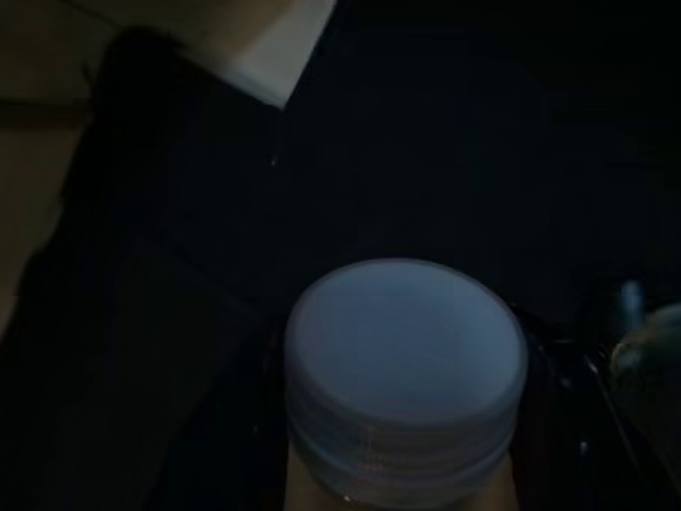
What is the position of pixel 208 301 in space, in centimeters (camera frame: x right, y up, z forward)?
(-12.3, -4.2, 57.0)

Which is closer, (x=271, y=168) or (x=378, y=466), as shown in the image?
(x=378, y=466)

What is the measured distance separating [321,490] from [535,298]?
462 mm

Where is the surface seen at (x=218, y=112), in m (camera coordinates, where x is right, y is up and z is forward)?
(-0.109, 0.128, 0.554)

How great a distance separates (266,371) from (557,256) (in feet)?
1.519

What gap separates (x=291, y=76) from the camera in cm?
53.7

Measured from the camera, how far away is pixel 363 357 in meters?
0.079

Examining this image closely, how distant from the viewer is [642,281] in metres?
0.484

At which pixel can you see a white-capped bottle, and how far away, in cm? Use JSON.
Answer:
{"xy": [405, 390], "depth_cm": 7.7}

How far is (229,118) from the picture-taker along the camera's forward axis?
1.809 ft

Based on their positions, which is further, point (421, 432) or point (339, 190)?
point (339, 190)

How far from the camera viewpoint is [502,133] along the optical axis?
1.647ft

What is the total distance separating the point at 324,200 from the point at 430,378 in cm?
46.6

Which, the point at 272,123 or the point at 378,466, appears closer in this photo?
the point at 378,466

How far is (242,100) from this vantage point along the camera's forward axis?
1.799 ft

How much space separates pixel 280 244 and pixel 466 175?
0.576 feet

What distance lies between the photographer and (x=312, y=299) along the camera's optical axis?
0.297ft

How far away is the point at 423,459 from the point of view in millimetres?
76
